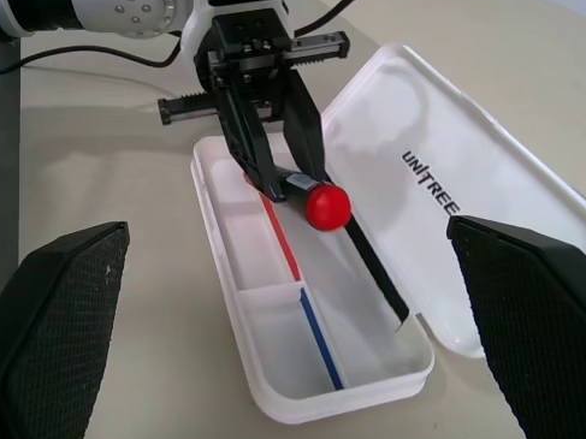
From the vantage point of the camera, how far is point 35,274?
6.8 centimetres

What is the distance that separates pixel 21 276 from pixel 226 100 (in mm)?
182

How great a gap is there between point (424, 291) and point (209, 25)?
186mm

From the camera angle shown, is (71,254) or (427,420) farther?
(427,420)

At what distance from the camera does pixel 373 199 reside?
31.0 centimetres

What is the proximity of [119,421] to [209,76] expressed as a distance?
0.571 feet

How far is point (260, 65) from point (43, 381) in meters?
0.206

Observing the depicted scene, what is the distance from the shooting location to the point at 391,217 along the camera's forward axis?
0.299 metres

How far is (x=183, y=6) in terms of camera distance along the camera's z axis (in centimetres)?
28.0

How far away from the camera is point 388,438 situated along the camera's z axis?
0.697 ft

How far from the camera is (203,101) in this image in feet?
0.867

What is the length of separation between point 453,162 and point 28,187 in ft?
0.884

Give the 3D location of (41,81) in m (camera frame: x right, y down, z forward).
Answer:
(-0.221, -0.122, 0.393)

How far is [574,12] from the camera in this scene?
2.279 ft

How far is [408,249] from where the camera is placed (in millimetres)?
286

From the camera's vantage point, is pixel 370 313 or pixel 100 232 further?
pixel 370 313

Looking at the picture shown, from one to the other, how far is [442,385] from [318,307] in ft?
0.231

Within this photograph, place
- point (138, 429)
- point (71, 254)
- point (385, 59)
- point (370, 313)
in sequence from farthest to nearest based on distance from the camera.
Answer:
point (385, 59) → point (370, 313) → point (138, 429) → point (71, 254)

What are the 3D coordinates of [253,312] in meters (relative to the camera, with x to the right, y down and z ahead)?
(-0.021, 0.049, 0.254)

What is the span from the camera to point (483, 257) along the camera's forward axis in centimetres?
9.3

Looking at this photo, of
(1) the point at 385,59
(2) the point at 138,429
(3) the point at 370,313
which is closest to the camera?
(2) the point at 138,429

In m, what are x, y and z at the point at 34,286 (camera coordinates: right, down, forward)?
(-0.037, 0.010, 0.066)

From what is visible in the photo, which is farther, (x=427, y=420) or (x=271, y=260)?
(x=271, y=260)
